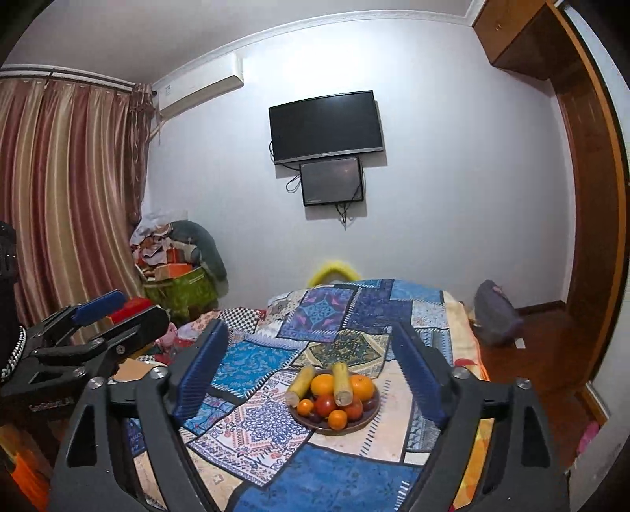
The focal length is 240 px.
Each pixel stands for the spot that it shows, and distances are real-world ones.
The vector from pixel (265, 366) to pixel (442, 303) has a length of 61.5 cm.
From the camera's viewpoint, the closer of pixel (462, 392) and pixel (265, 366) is pixel (462, 392).
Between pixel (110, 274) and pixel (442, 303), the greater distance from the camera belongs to pixel (110, 274).
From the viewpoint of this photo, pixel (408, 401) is 40.2 cm away.
